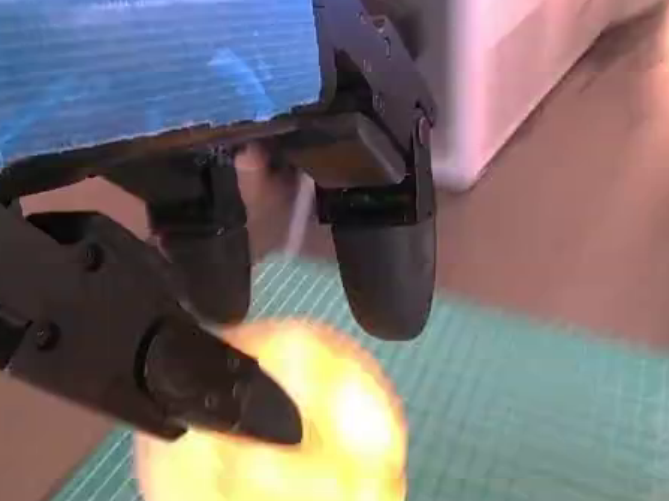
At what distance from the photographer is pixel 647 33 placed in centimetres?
250.5

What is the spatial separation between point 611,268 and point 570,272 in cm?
9.5

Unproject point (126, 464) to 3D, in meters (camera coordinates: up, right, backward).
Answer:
(-0.110, -0.107, -0.303)

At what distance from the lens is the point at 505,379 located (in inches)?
12.88

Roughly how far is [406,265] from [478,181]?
1644 millimetres

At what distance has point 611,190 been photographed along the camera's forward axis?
64.28 inches

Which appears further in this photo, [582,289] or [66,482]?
[582,289]

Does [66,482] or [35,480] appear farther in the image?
[35,480]

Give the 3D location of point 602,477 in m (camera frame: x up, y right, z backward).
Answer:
(-0.105, 0.123, -0.279)

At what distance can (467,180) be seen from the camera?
169.8 cm

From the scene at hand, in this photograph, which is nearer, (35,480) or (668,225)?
(35,480)

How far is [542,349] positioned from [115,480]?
0.240 m

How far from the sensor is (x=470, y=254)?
4.833 ft

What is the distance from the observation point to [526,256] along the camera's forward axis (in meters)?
1.451

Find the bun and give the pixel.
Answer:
(283, 483)

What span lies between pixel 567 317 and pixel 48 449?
109.0cm

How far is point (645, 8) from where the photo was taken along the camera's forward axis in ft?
8.417

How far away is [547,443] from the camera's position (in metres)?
0.295
